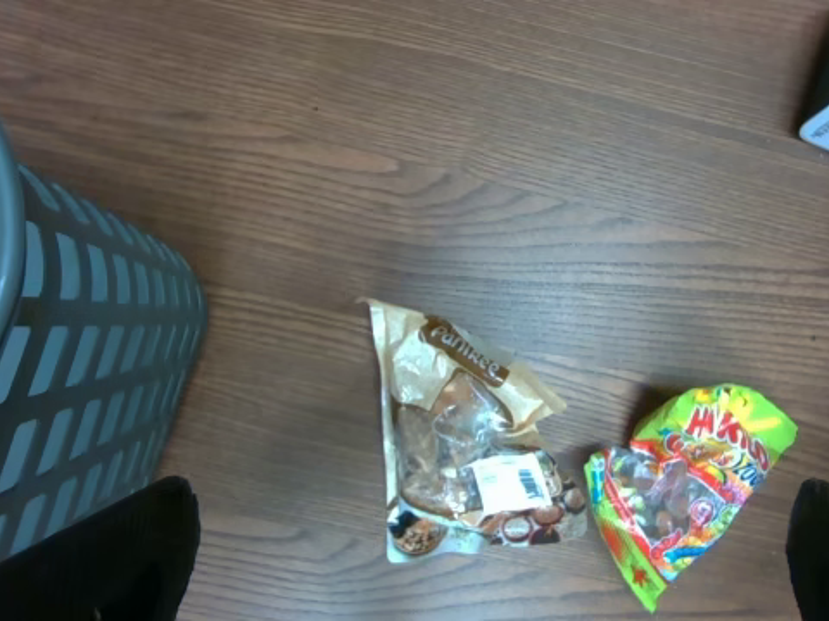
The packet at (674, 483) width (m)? approximately 0.093 m
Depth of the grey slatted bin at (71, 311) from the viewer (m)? approximately 0.215 m
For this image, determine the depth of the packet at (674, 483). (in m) approximately 0.400 m
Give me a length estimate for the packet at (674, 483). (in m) approximately 0.157 m
